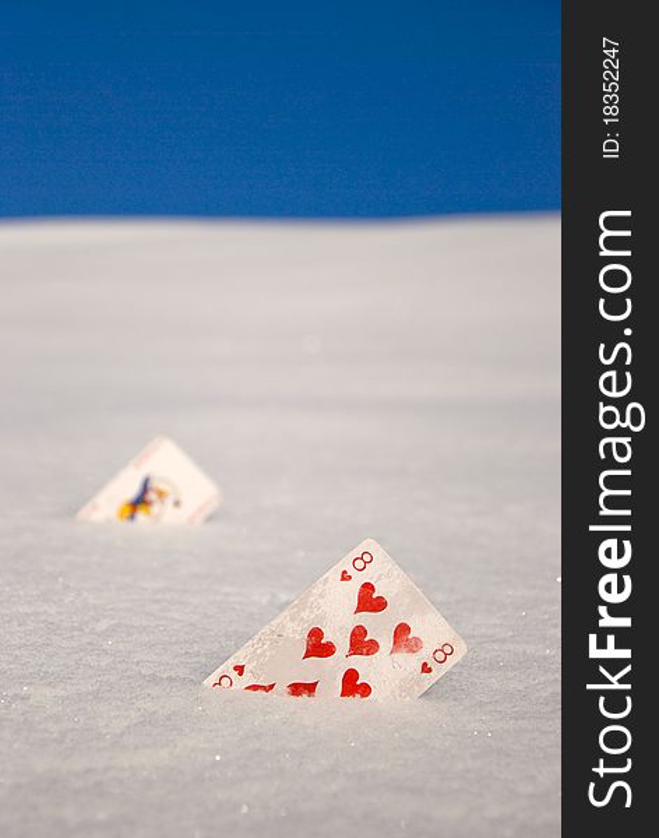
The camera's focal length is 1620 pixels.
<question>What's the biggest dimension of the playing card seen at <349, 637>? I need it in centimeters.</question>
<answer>The actual length of the playing card seen at <349, 637> is close to 10 cm.</answer>
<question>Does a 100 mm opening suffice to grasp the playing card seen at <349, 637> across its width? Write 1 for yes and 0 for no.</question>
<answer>1</answer>
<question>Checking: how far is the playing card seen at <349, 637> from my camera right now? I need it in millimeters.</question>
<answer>The camera sees the playing card seen at <349, 637> at a depth of 631 mm.</answer>
